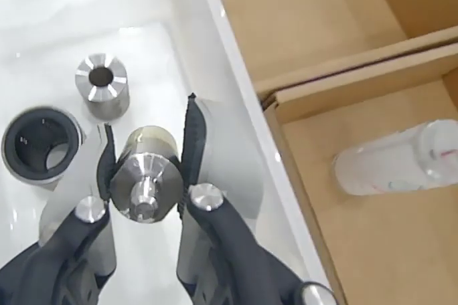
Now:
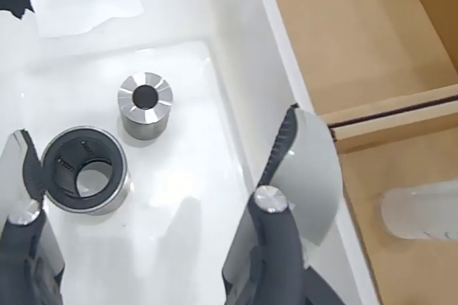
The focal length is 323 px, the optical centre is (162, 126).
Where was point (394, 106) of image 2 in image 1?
[333, 68]
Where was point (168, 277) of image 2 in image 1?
[138, 245]
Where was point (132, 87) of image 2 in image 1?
[87, 68]
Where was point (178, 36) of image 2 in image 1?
[136, 20]
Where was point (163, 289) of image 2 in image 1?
[134, 257]
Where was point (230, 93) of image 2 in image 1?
[188, 70]
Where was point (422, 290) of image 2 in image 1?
[380, 243]
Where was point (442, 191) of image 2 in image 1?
[383, 144]
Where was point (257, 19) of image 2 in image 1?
out of view
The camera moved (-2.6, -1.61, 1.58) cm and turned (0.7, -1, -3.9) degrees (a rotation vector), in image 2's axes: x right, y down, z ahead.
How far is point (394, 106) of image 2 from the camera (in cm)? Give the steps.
In image 1: (333, 68)
Lens distortion: too large to triangulate
Estimated depth: about 20.8 cm
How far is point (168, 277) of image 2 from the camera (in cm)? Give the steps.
In image 1: (138, 245)
Lens distortion: small
With the camera's turn undone = (138, 245) rotated by (-0.7, 1, 3.9) degrees = (135, 248)
Parallax in x = 135 - 168 = -33 px
Pixels from centre = 135 - 162 = -27 px
Depth = (focal length * move right - pixels from centre * move ahead) / parallax = (323 * (-2.6) - (-27) * 1.58) / (-33) = (-839.8 - (-42.66)) / (-33) = -797.14 / (-33) = 24.2 cm
